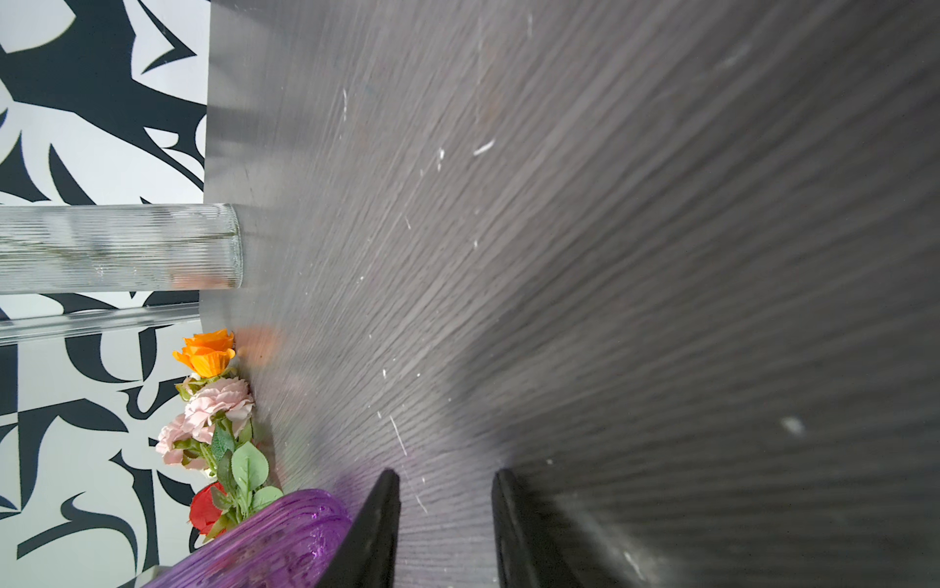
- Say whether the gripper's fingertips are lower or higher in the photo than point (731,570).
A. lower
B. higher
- B
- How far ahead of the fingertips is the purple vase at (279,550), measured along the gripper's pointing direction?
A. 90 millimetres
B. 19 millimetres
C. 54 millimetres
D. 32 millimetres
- D
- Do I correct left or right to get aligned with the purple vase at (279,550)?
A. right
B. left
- B
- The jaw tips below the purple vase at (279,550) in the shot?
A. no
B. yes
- A
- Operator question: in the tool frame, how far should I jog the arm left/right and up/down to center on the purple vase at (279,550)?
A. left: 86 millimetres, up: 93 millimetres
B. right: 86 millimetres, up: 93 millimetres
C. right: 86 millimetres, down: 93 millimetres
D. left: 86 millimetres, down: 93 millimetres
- D
